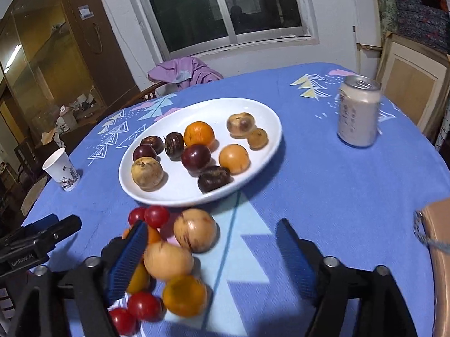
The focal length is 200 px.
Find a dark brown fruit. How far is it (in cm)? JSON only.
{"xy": [212, 178], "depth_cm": 22.0}
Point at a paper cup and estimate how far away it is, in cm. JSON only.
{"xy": [58, 165], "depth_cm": 33.2}
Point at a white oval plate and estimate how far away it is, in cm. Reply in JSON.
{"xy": [180, 191], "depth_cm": 25.5}
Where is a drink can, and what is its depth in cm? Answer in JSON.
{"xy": [361, 93], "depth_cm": 18.0}
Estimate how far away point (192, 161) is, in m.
0.252
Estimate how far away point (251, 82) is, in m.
0.478
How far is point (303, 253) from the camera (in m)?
0.079
